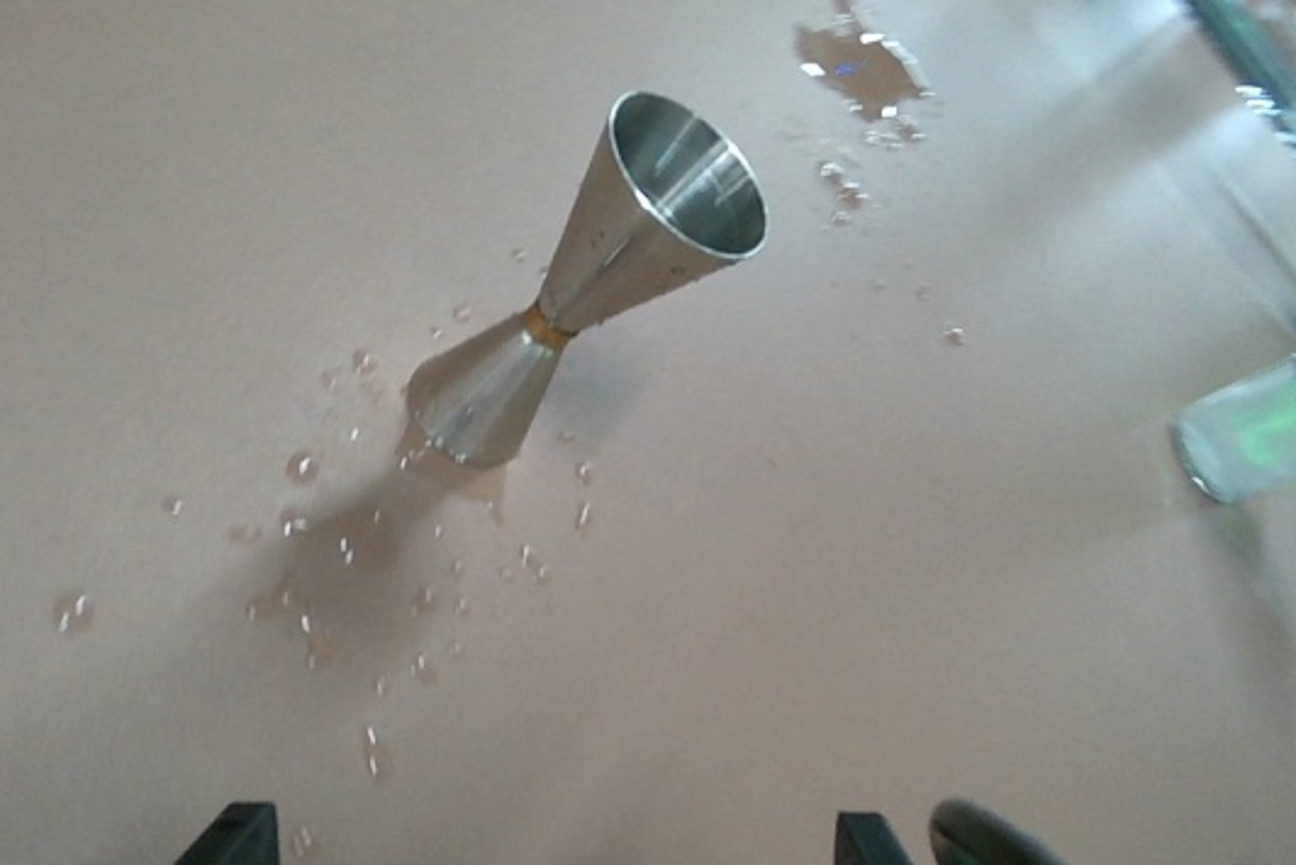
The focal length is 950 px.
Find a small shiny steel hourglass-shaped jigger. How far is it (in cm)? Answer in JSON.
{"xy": [666, 244], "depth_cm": 21.0}
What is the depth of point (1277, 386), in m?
0.618
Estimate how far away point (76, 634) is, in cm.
21.2
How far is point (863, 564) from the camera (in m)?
0.392
